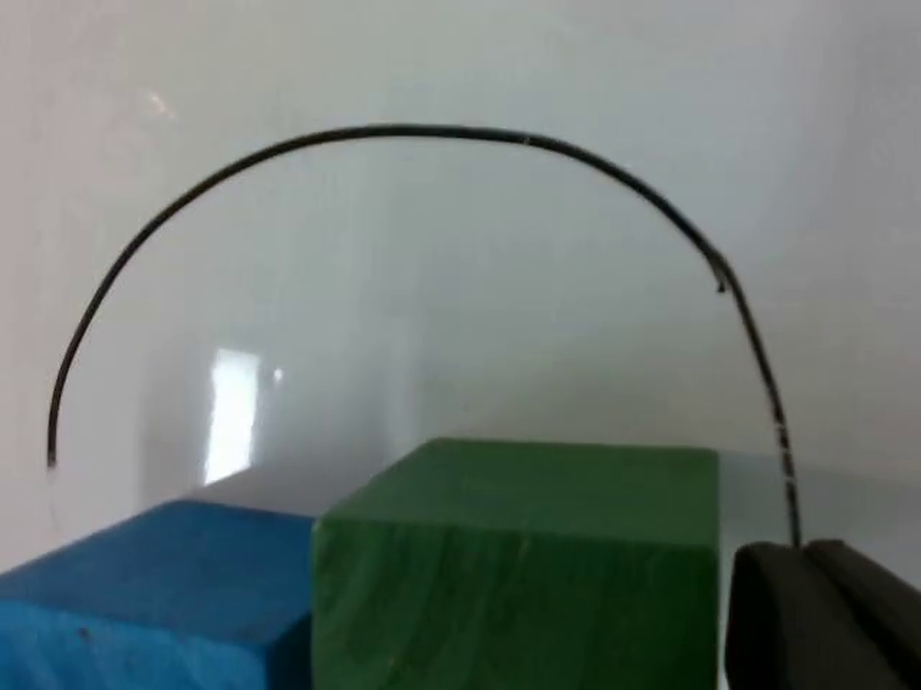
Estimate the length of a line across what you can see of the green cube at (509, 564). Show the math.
Actual size ≈ 4.9 cm
Edges: (314, 564), (717, 564)
Size in the image = 717 - 314 = 403 px
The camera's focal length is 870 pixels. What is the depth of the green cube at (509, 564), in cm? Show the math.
Distance from the camera = focal length · actual size / size in the image = 870 · 4.9 / 403 = 10.6 cm
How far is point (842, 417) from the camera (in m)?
0.140
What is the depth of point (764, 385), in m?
0.142
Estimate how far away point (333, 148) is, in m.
0.161
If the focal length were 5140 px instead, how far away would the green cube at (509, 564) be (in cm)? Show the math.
Distance from the camera = focal length · actual size / size in the image = 5140 · 4.9 / 403 = 62.5 cm
